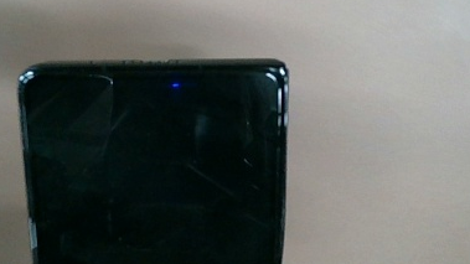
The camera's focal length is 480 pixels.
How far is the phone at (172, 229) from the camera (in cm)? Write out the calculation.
Real size ≈ 7.2 cm
Endpoints: (31, 232), (283, 228)
Size in the image = √((283 − 31)² + (232 − 228)²) = 252 px
Depth = focal length × real size / size in the image = 480 × 7.2 / 252 = 13.7 cm
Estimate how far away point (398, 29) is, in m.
0.228
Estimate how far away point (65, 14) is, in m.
0.190
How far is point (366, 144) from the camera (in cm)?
24.6
